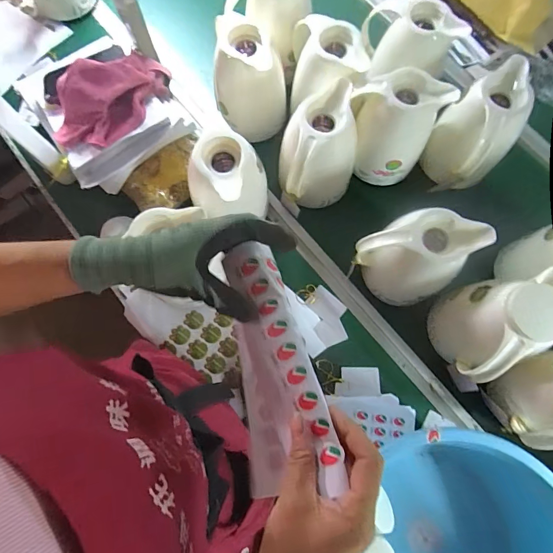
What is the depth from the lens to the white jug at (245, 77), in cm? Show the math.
Edges: (249, 19), (248, 141)
Real size across the line of sight ~ 24.2 cm
Apparent size = sqrt((249 - 248)**2 + (141 - 19)**2) = 122 px
Focal length ~ 370 px
Depth = focal length * real size / apparent size = 370 * 24.2 / 122 = 73.4 cm
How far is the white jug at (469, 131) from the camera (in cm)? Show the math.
Edges: (422, 170), (529, 63)
Real size across the line of sight ~ 27.8 cm
Apparent size = sqrt((529 - 422)**2 + (170 - 63)**2) = 151 px
Depth = focal length * real size / apparent size = 370 * 27.8 / 151 = 68.1 cm
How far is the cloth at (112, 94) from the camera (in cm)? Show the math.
Edges: (56, 93), (170, 93)
Real size across the line of sight ~ 20.0 cm
Apparent size = 170 - 56 = 114 px
Depth = focal length * real size / apparent size = 370 * 20.0 / 114 = 64.9 cm
